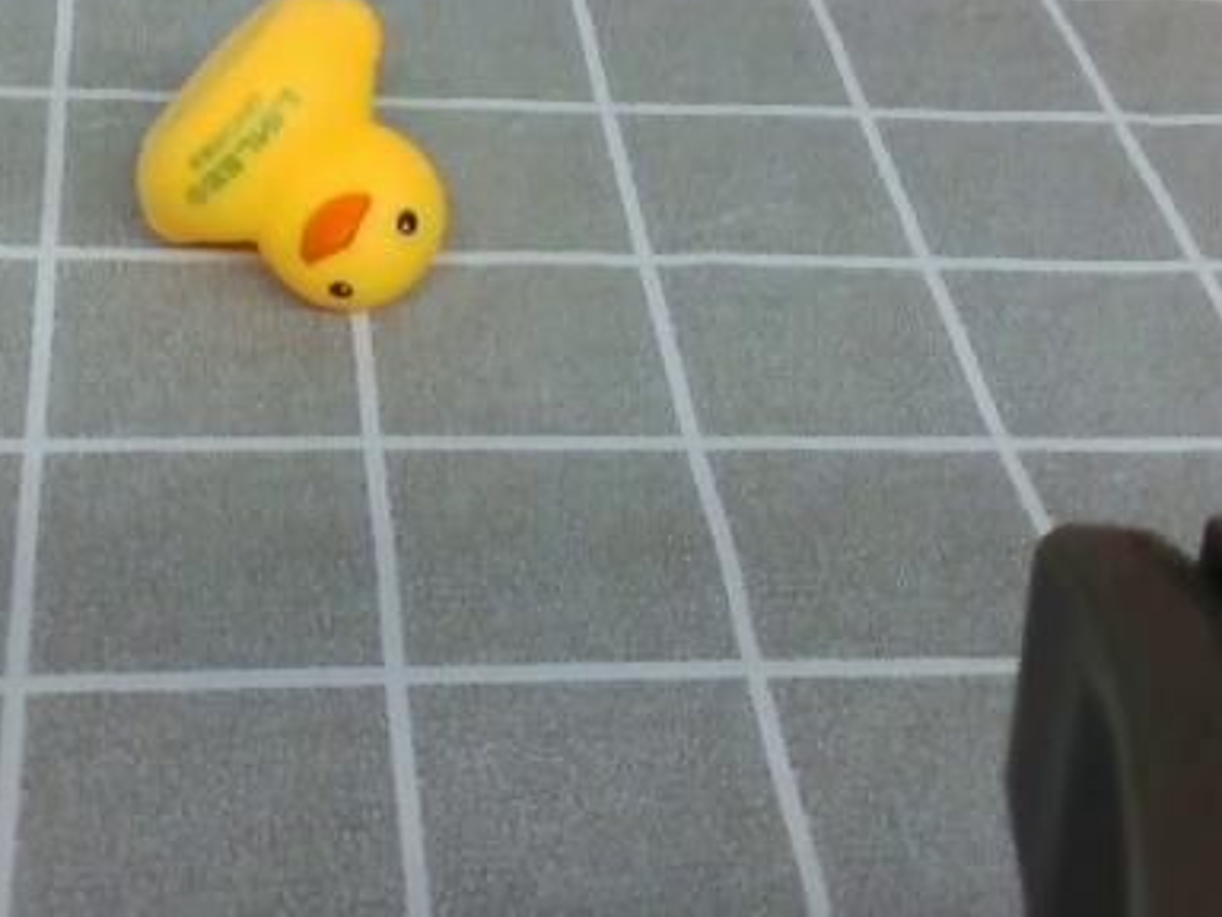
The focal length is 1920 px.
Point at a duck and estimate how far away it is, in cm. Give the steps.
Location: (268, 154)
Edges: (184, 85), (447, 198)
Size in pixels = √((447 − 184)² + (198 − 85)²) = 286 px
True size ≈ 4.5 cm
Distance from the camera = focal length × true size ÷ size in pixels = 1920 × 4.5 ÷ 286 = 30.2 cm
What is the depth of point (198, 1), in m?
0.371
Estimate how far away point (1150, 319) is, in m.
0.331
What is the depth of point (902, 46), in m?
0.386
